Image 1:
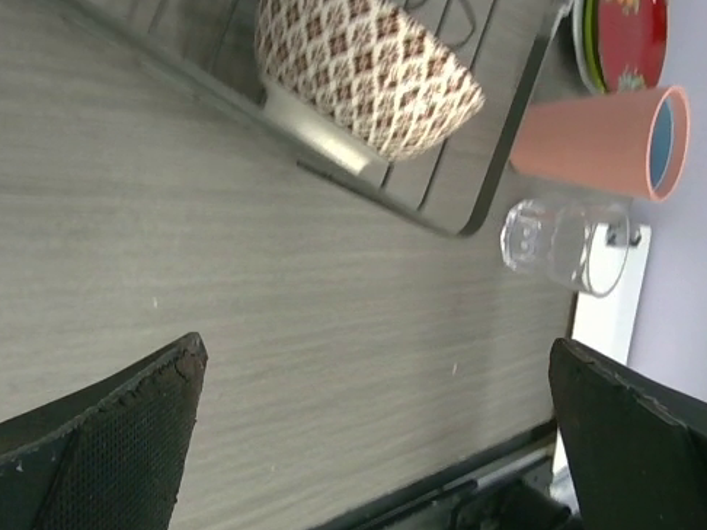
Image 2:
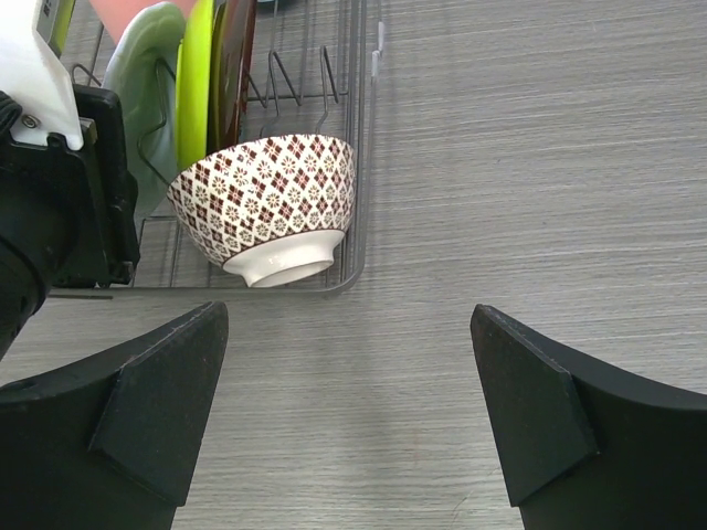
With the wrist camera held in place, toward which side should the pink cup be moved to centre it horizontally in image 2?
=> right
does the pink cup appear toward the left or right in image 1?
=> right
